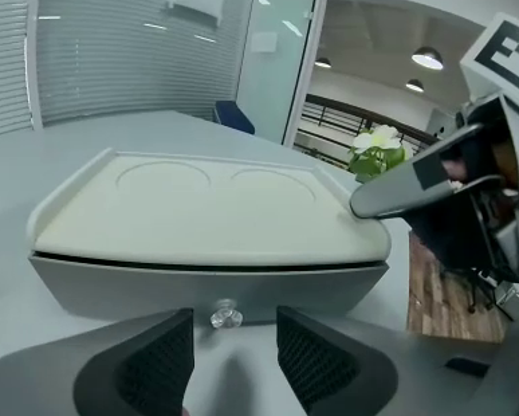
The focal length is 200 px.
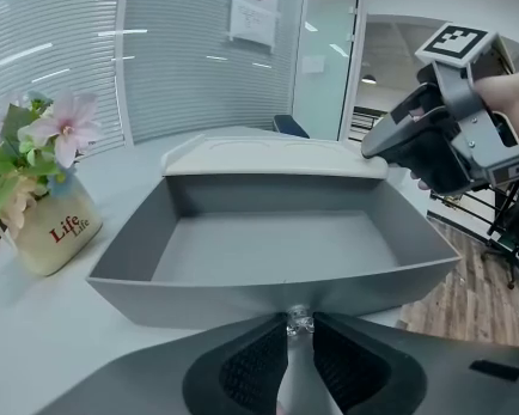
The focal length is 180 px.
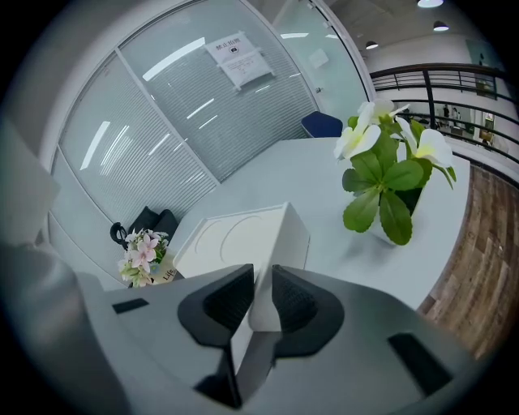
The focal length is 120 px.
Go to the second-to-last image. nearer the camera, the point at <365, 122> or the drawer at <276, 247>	The drawer at <276, 247>
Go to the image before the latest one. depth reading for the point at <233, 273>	15cm
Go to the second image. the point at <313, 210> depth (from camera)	21cm
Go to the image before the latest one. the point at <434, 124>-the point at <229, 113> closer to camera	The point at <434, 124>
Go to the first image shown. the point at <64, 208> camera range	10cm
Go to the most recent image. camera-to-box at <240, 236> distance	18cm
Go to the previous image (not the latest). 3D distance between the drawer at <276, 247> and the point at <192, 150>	17cm
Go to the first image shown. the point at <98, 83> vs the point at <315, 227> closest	The point at <315, 227>
